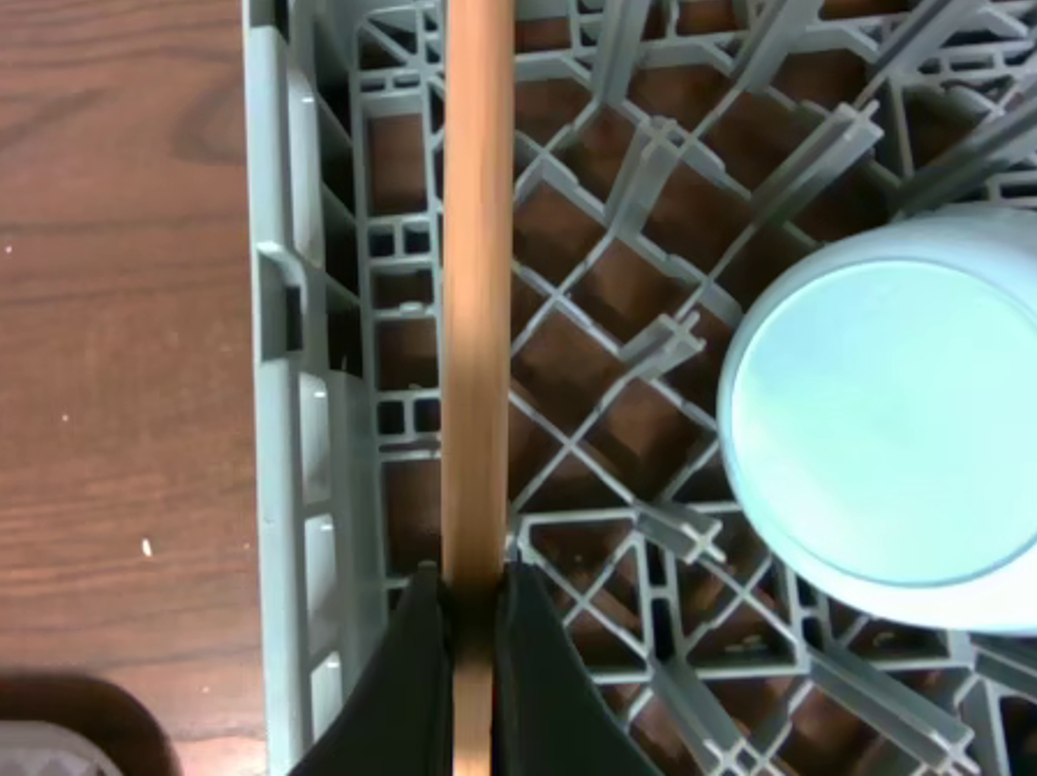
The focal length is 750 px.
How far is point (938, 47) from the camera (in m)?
0.26
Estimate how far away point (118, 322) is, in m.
0.31
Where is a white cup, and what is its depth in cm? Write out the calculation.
Location: (955, 403)
Edge pixels: (956, 213), (956, 627)
Apparent size = 627 - 213 = 414 px
Real size: about 9.7 cm
Depth = focal length * real size / apparent size = 750 * 9.7 / 414 = 17.6 cm
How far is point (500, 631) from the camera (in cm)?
7.6
